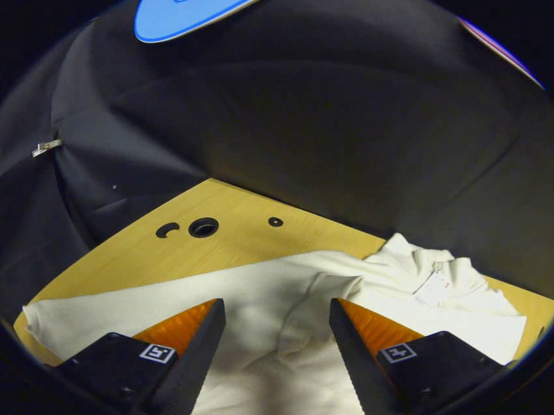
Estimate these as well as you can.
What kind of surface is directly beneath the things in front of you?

A light wooden tabletop

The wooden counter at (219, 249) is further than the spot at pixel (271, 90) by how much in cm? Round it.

10

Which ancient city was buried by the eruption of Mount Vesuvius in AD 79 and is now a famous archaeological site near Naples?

The city was Pompeii.

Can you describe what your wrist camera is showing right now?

A cream-coloured garment with a collar is spread out on a light wooden surface, with my two black and orange gripper fingers in front of it. Black fabric hangs behind the surface, and part of something blue shows at the top. A few small dark round items or holes can be seen on the wood.

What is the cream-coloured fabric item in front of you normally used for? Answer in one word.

Wearing

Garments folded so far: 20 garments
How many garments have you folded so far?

I have folded 20 garments so far.

